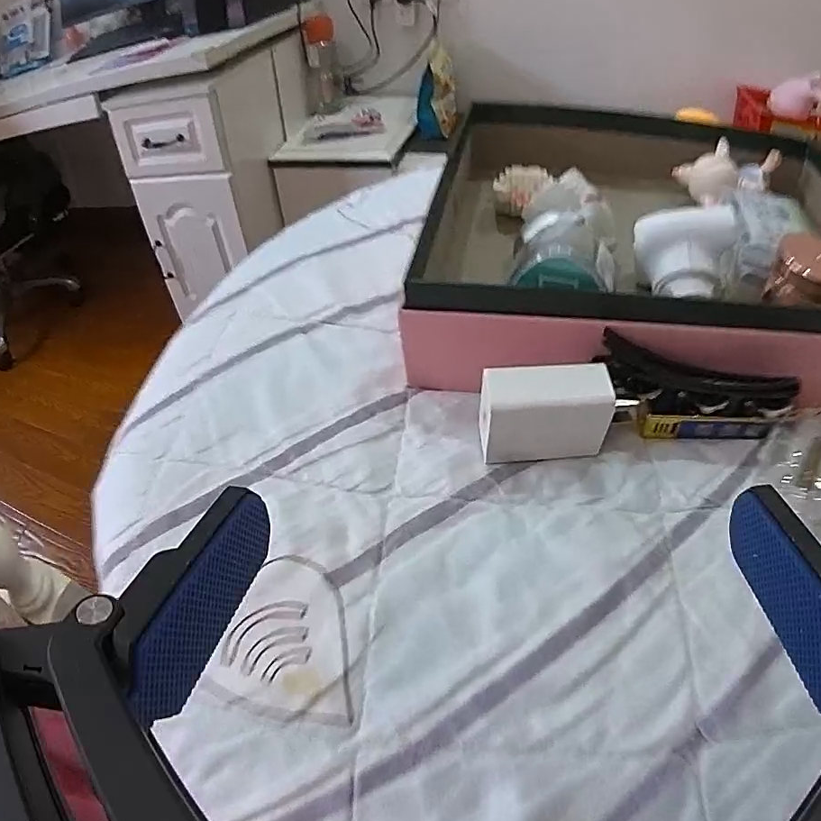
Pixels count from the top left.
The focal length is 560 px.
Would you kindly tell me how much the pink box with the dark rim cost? Can't tell from the photo
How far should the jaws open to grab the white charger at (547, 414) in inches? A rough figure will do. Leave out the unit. 2
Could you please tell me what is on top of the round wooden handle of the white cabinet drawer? The drawer's handle isn't round and wooden; it is a dark, elongated pull, and nothing is resting on it.
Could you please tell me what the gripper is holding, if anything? Nothing
